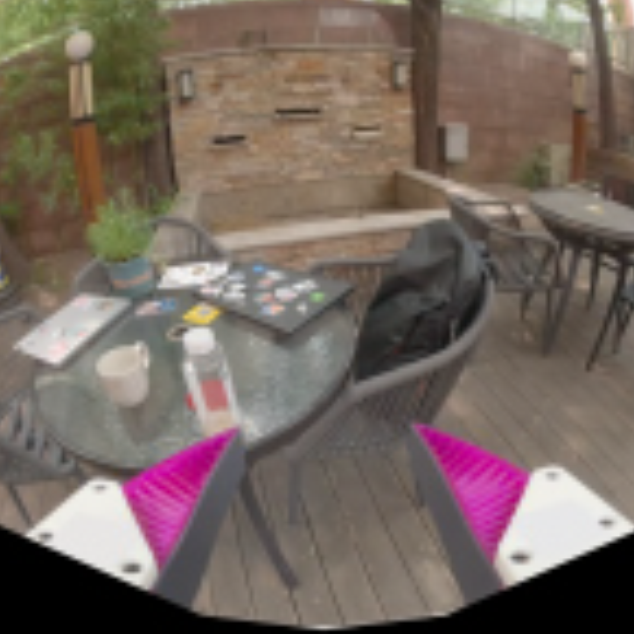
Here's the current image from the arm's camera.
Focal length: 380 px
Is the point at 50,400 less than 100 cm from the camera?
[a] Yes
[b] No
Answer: [a]
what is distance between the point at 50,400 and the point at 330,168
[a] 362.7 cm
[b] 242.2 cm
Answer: [a]
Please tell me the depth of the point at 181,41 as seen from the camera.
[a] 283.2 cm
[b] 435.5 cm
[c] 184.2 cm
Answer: [a]
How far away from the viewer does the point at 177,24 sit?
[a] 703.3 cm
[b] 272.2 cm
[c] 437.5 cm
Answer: [b]
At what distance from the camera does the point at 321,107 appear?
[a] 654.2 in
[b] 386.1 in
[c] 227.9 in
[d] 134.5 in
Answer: [d]
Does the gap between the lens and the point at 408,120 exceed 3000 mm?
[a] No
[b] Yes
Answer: [b]
